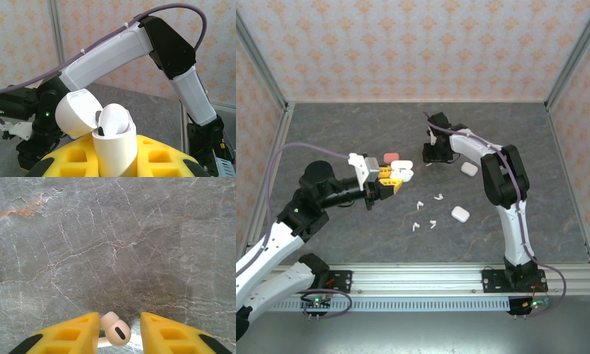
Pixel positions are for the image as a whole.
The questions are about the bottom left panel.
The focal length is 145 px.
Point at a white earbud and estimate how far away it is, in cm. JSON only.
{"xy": [115, 332], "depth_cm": 8.7}
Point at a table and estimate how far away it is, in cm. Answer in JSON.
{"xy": [110, 232], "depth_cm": 9.3}
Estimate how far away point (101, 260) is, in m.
0.097
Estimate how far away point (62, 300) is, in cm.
10.9
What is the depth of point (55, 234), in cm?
10.3
